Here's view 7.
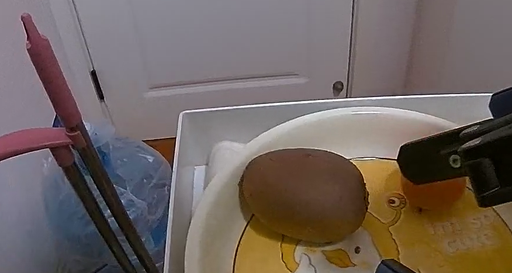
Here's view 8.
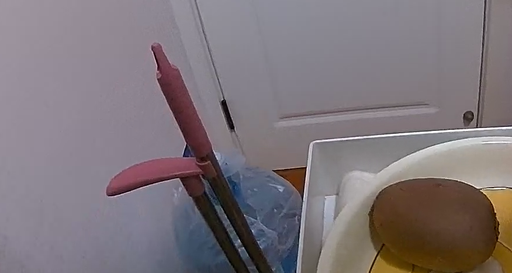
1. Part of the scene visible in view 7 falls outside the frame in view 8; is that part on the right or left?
right
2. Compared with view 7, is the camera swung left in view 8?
yes
